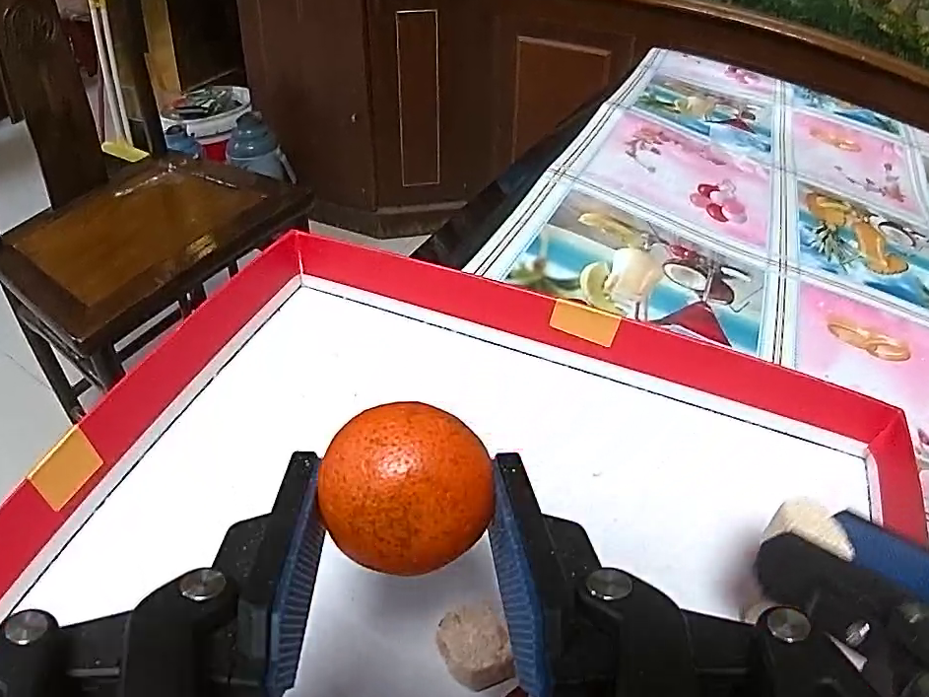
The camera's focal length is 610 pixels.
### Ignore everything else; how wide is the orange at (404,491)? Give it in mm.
Something like 32 millimetres.

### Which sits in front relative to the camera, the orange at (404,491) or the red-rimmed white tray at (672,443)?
The orange, by the look of it.

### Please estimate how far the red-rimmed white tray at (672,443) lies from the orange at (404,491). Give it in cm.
Around 13.9 centimetres.

